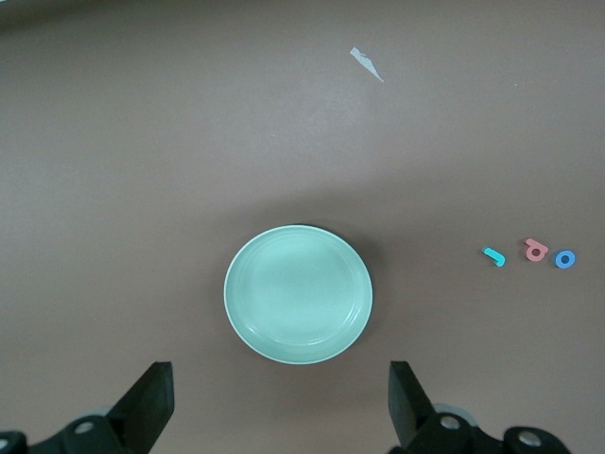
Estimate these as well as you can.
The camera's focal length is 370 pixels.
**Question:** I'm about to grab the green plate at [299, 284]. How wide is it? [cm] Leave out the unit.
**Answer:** 19.5

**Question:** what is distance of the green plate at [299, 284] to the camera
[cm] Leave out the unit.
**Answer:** 50.0

